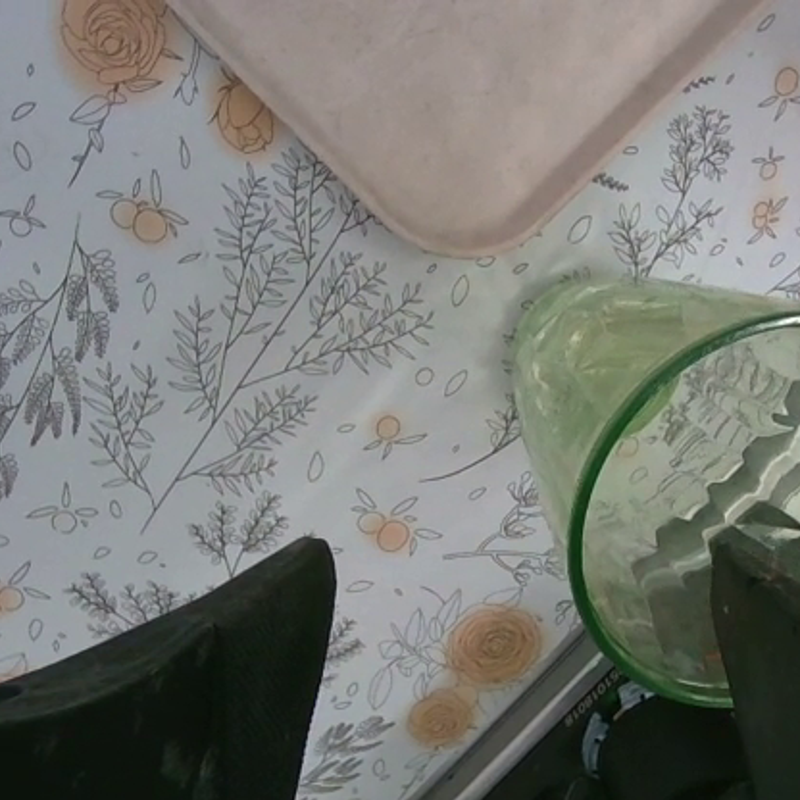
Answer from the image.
1. What's the z-distance of the pale pink tray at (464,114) from the camera? Answer in inches. No need to be exact.
9 inches
2. does the gripper's pointing line pass within 2 inches of the pale pink tray
Yes
